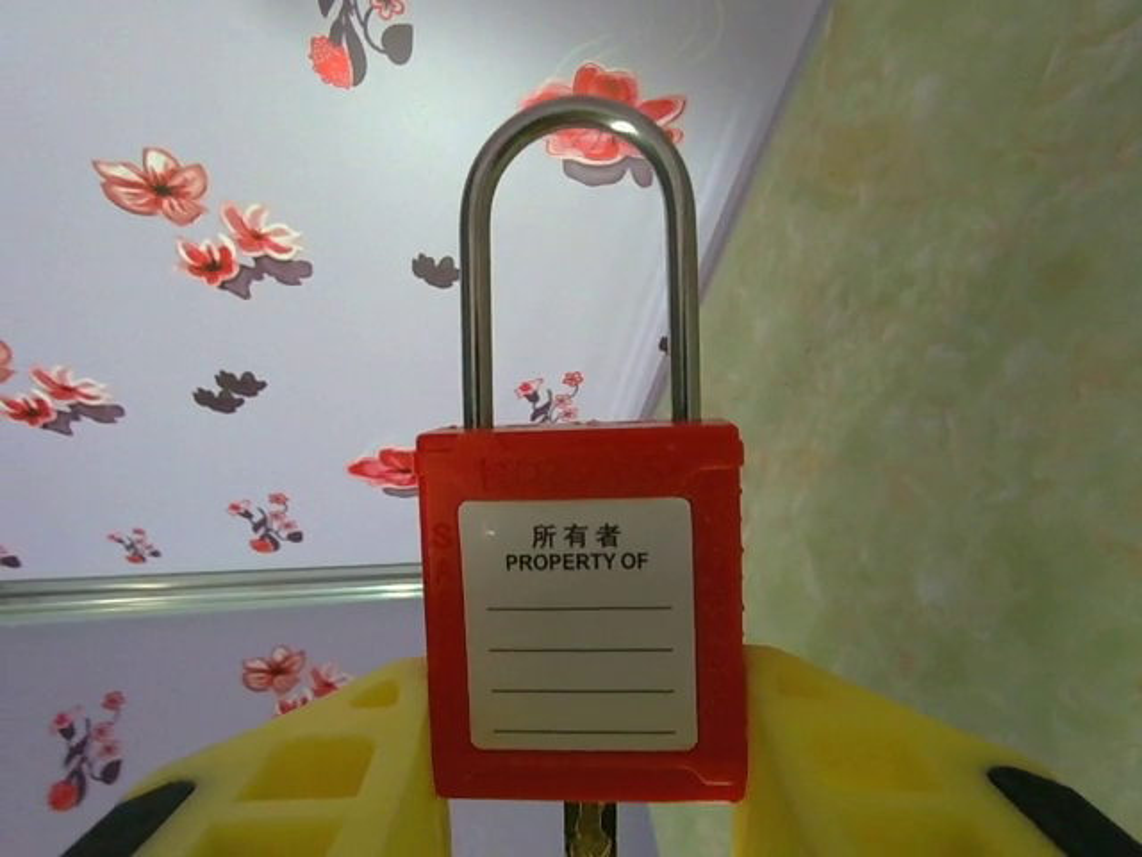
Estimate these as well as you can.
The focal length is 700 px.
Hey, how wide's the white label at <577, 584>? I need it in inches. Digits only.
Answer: 1.0
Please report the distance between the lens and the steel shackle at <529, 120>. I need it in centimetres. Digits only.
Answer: 9.0
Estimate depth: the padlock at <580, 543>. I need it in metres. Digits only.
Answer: 0.079
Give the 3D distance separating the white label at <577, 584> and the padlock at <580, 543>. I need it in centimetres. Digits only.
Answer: 0.5
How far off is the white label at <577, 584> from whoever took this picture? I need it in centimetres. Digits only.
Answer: 7.9
